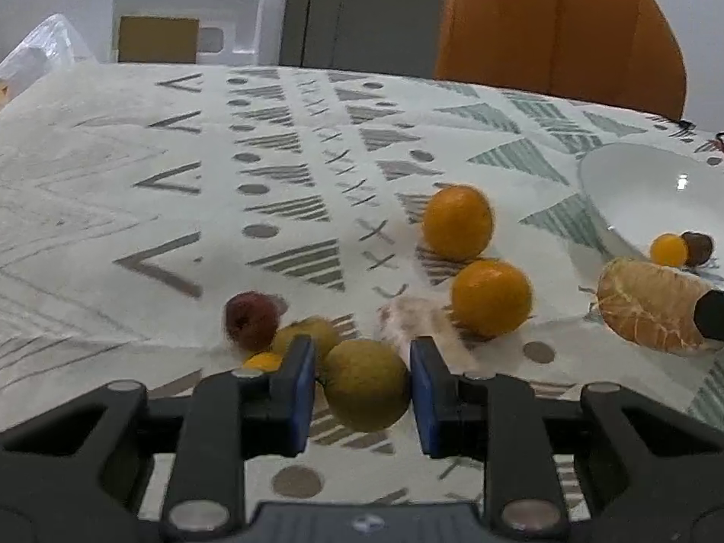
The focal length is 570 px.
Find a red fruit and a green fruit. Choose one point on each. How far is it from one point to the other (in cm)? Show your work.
Red fruit: at (250, 316), depth: about 22.7 cm
Green fruit: at (364, 371), depth: about 13.2 cm
Difference in the image plane: about 4.8 cm
Depth difference = 22.7 - 13.2 = 9.5 cm
Straight-line distance = sqrt(difference in the image plane^2 + depth difference^2) = sqrt(4.8^2 + 9.5^2) = 10.6 cm
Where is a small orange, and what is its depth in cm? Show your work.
Position in the image: (491, 292)
Edges: (451, 298), (532, 298)
Size in pixels = 532 - 451 = 81 px
Physical size: about 3.8 cm
Depth = focal length * physical size / size in pixels = 570 * 3.8 / 81 = 26.7 cm
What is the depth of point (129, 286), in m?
0.25
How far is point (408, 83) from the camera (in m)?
0.54
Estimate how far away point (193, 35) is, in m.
1.55
